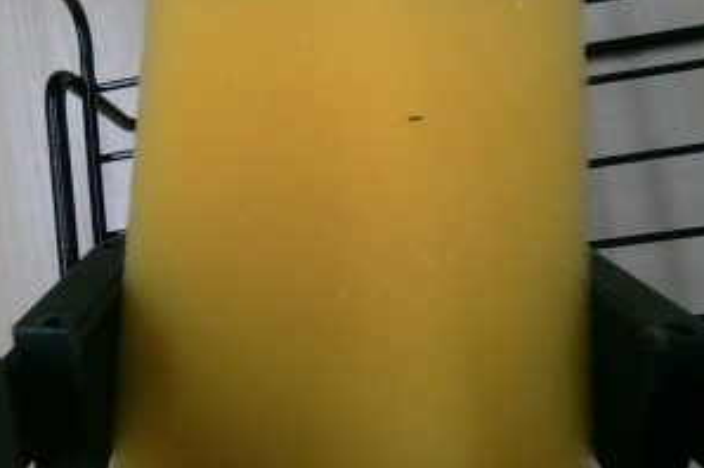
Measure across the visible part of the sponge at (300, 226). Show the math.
Physical size: about 6.0 cm
Edge pixels: (131, 226), (584, 226)
Size in the image = 584 - 131 = 453 px
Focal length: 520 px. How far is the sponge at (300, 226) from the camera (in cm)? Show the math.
Distance = focal length * physical size / size in the image = 520 * 6.0 / 453 = 6.9 cm
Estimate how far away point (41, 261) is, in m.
0.155
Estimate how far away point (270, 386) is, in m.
0.064
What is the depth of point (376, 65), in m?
0.067
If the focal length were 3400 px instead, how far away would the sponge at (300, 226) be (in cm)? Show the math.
Distance = focal length * physical size / size in the image = 3400 * 6.0 / 453 = 45.0 cm
